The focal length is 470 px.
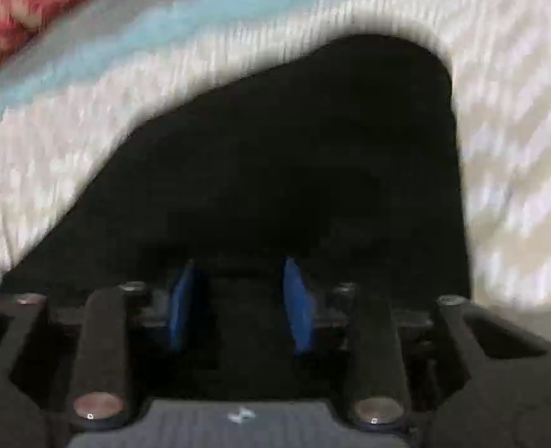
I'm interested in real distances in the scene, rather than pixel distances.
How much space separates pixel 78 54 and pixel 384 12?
457mm

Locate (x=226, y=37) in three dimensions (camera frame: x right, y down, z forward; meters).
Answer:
(-0.045, -0.174, 0.419)

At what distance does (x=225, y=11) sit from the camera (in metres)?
0.45

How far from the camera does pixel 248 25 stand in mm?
412

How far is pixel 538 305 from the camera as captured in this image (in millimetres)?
169

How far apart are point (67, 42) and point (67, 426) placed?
29.38 inches

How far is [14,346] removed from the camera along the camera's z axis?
6.9 cm

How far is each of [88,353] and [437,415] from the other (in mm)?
53

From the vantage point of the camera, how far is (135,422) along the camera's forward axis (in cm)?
5.8

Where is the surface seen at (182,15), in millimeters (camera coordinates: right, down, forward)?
(-105, -235, 497)

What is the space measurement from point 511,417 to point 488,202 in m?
0.17

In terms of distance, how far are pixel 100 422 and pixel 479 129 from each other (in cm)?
23.2

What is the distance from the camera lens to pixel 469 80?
25.3 centimetres

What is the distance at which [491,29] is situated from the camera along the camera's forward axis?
26.6cm

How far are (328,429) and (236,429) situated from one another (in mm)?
12

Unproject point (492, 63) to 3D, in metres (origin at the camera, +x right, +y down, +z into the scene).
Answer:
(0.130, -0.091, 0.250)

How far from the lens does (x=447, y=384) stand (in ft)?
0.24

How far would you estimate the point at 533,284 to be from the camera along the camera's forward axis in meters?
0.18
